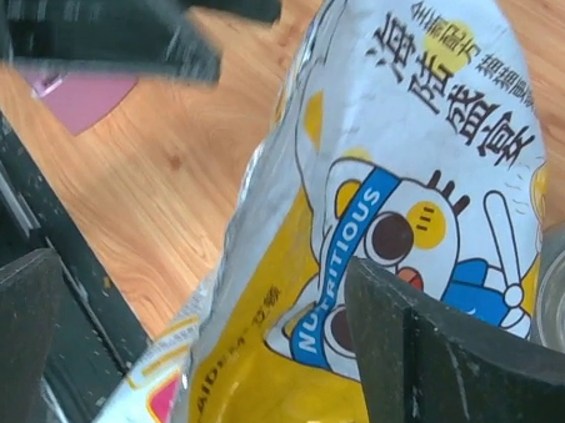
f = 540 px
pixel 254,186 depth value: 19.5 cm
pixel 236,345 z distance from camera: 20.1 cm
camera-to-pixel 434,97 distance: 25.7 cm
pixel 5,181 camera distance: 55.2 cm
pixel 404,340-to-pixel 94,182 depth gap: 42.3 cm
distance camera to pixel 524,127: 27.6 cm
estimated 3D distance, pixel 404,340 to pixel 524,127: 21.1 cm
